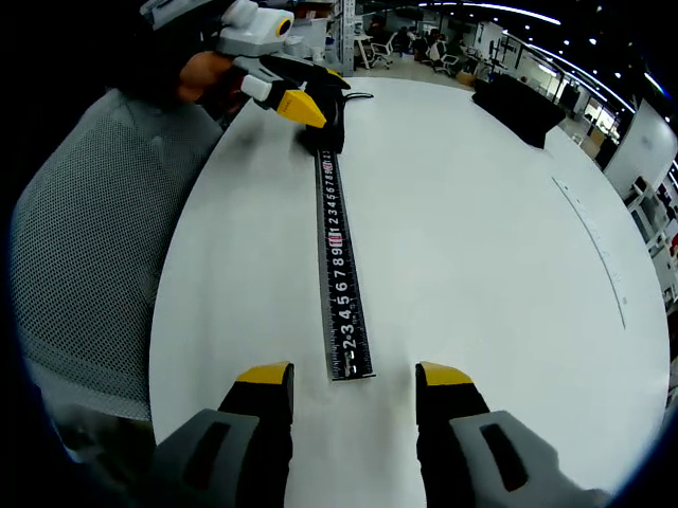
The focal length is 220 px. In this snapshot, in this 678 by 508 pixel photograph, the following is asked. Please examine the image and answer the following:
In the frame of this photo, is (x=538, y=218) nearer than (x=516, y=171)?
Yes

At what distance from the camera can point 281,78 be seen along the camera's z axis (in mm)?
166

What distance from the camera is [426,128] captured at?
0.298 meters

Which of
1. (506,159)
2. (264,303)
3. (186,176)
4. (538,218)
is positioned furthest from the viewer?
(506,159)

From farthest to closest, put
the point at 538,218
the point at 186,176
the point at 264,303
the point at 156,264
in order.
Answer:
1. the point at 186,176
2. the point at 538,218
3. the point at 156,264
4. the point at 264,303

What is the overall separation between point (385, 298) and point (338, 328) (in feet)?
0.143

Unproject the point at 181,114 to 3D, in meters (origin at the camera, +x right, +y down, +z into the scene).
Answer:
(-0.251, -0.219, 0.215)

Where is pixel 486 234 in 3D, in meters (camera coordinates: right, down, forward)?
(0.138, -0.025, 0.191)

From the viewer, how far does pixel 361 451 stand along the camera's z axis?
10.5cm

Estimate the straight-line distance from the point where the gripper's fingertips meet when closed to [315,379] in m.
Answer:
0.031

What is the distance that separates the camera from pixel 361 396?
0.126m

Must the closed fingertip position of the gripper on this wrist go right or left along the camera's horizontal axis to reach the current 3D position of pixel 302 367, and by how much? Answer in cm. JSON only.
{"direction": "left", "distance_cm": 3.4}

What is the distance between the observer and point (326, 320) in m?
0.149

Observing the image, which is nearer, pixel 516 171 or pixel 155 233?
pixel 155 233

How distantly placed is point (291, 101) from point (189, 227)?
6.61 inches

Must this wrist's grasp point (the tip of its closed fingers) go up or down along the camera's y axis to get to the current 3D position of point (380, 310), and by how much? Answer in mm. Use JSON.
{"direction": "up", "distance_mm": 26}

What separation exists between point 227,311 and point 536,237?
322 mm

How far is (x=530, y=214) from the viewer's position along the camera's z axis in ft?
0.691

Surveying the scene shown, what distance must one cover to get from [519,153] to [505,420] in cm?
43.9

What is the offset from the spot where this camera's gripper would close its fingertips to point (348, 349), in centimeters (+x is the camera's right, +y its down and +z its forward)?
(-0.4, -0.7, 0.3)

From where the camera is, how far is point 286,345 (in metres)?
0.143

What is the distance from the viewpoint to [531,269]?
17.2 centimetres

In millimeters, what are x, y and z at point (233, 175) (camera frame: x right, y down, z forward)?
(-141, -105, 239)

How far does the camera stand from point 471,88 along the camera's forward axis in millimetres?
2627

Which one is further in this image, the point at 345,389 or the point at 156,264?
the point at 156,264

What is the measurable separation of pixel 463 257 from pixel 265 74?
0.865 ft

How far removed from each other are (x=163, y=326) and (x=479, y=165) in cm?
40.8
